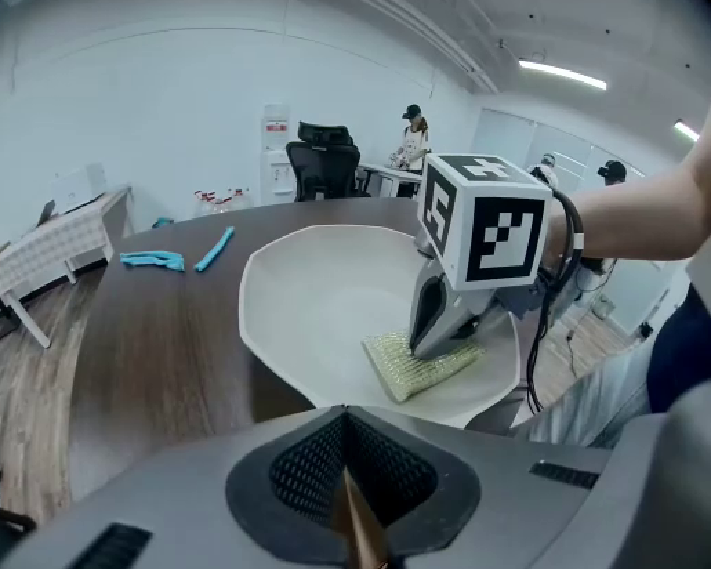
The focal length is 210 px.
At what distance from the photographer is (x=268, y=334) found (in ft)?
0.613

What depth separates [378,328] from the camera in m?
0.281

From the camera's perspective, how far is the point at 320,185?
1634 millimetres

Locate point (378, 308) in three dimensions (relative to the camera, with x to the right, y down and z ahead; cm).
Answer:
(3.5, 3.6, 31.1)

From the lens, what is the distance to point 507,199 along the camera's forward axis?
0.324 ft

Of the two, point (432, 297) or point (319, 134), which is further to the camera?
point (319, 134)

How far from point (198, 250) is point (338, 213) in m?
0.442

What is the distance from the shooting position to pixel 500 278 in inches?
4.80

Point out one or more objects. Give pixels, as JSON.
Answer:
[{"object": "brown pan handle", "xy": [362, 551]}]

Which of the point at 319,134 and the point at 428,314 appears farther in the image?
the point at 319,134

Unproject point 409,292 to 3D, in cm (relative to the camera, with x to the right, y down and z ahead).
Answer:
(8.5, 1.1, 32.8)

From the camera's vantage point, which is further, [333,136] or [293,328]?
[333,136]

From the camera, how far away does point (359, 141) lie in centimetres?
271.8

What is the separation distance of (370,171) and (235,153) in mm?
1655

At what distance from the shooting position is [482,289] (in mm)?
137

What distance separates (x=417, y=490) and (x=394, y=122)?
3.904 meters

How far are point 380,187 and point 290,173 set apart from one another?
1261mm

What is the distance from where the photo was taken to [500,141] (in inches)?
145.44
